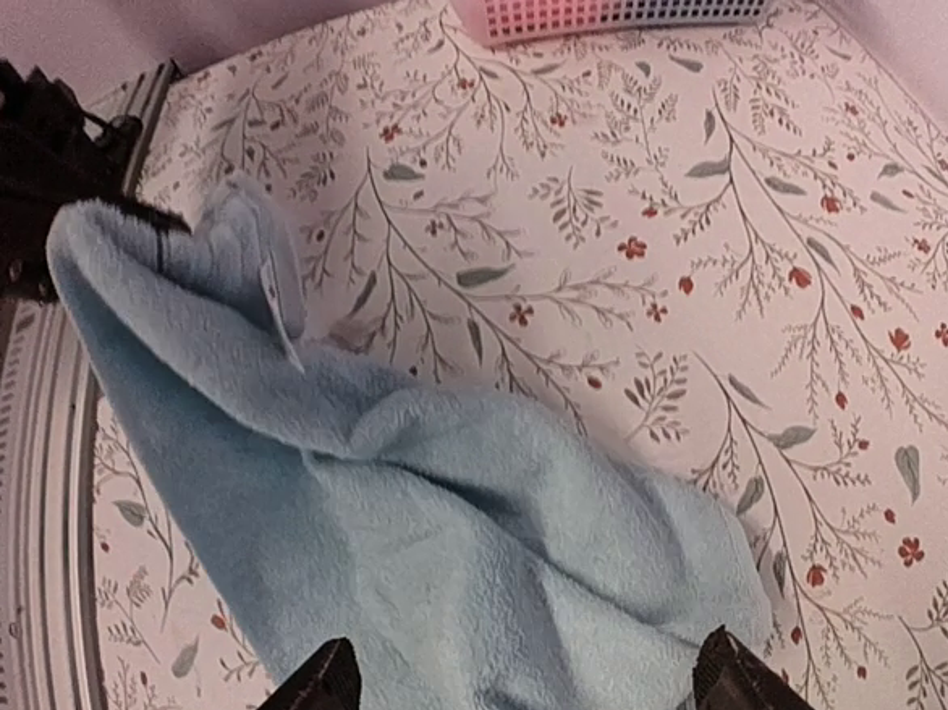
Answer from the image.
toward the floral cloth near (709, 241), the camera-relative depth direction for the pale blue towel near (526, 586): farther
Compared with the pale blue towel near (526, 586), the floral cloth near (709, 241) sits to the right in the photo.
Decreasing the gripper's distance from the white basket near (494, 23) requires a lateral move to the left.
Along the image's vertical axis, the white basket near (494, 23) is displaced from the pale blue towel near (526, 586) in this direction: up.
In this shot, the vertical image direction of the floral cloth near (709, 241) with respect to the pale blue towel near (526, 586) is up.
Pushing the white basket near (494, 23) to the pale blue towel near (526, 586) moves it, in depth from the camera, closer
